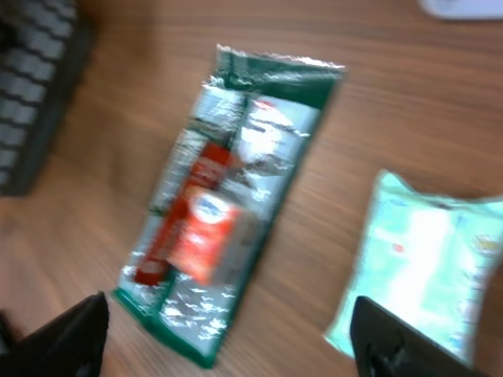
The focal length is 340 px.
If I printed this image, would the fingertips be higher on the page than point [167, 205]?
no
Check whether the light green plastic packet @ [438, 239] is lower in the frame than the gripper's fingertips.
no
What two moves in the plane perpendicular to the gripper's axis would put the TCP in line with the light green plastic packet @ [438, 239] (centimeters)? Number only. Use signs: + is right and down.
(+12.4, +4.0)
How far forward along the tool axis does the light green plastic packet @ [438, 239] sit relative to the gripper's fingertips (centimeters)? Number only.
9.9
